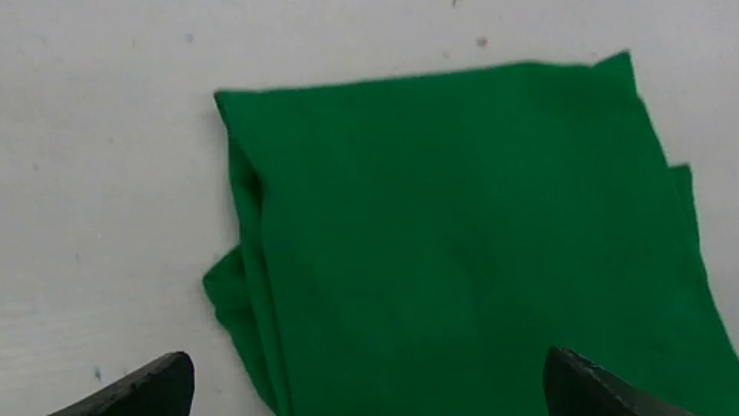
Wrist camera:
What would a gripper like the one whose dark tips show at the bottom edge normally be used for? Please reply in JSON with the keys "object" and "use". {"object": "gripper", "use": "grasping and moving objects"}
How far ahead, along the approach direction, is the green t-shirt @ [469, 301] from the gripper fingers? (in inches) 3.7 in
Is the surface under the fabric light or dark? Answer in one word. Light
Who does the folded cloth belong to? The photo can't show who owns the cloth.
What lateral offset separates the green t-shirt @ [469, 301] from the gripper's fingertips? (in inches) 1.6 in to the right
